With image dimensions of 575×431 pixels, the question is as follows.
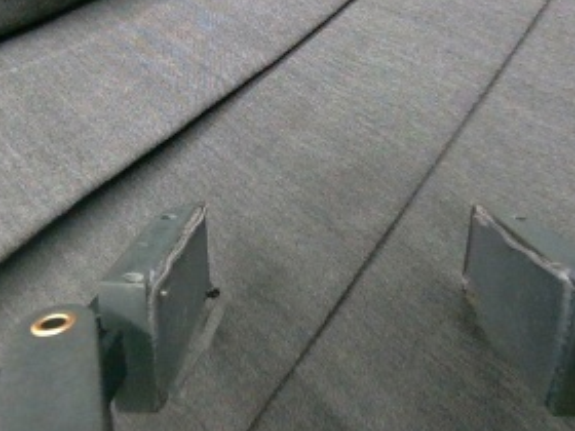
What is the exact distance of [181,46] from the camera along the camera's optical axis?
0.530ft

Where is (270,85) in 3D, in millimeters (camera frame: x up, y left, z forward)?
(44, 6, 150)

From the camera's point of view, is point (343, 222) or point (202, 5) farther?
point (202, 5)

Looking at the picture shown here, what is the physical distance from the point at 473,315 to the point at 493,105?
6.6 centimetres

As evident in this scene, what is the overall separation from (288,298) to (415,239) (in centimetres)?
3.8

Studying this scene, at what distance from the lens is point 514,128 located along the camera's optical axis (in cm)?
13.0

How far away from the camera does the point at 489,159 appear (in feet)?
0.418

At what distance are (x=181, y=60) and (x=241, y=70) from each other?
0.92 inches

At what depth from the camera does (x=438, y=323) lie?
0.359 ft

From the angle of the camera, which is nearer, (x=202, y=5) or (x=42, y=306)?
(x=42, y=306)

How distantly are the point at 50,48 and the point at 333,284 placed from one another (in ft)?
0.460

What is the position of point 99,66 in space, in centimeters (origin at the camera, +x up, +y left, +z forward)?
(5.4, 6.8, 16.1)

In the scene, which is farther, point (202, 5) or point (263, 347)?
point (202, 5)

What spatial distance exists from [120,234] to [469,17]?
5.34 inches

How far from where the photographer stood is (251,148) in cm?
13.9

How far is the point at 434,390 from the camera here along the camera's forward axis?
10.3cm

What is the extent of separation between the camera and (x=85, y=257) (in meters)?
0.129

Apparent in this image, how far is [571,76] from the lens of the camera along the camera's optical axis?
13.5 cm

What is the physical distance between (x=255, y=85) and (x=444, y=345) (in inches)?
3.95

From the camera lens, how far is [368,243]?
0.121m

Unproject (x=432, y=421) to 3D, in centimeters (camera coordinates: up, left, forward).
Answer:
(-4.6, -3.2, 10.0)
